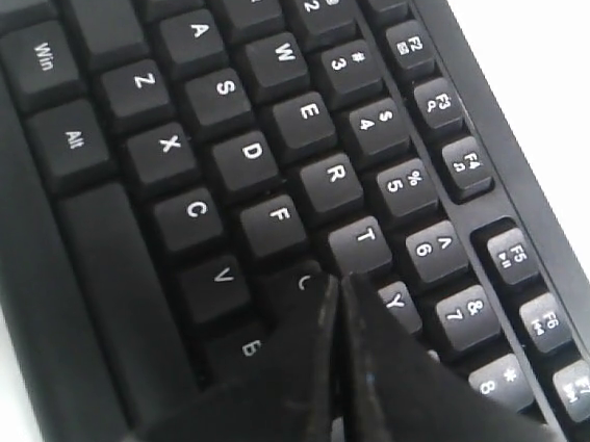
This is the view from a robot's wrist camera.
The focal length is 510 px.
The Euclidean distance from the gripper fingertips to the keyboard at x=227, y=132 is 6.1 cm.
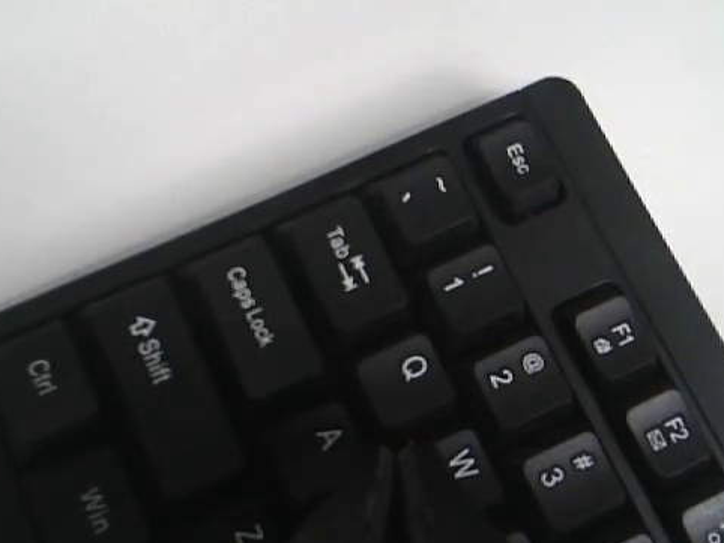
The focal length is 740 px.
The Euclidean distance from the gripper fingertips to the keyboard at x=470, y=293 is 4.5 cm.
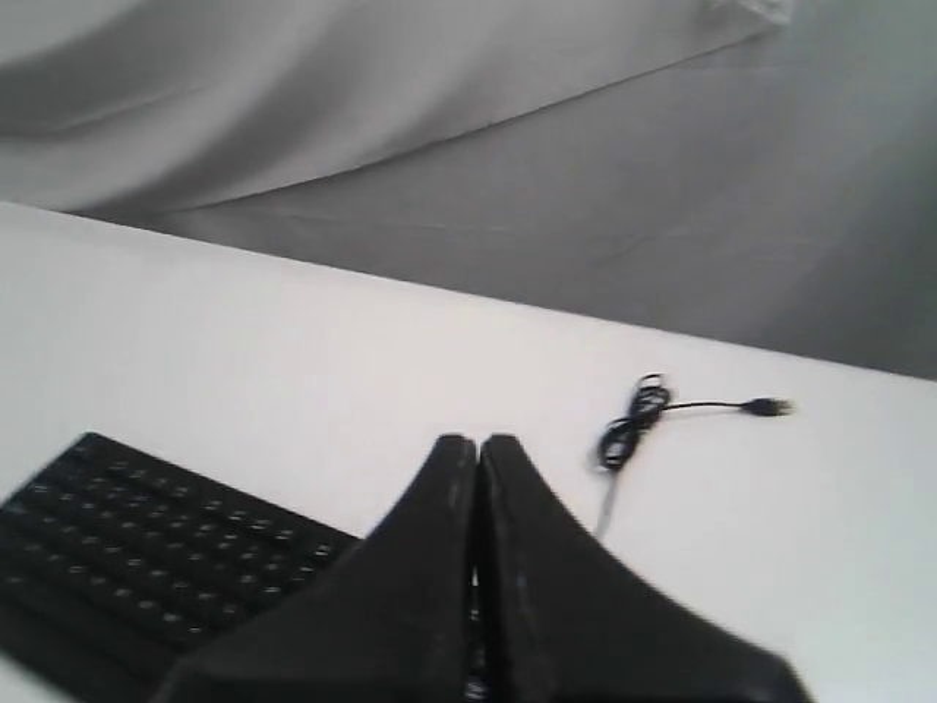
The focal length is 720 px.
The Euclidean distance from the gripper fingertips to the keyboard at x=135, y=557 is 39.6 cm.
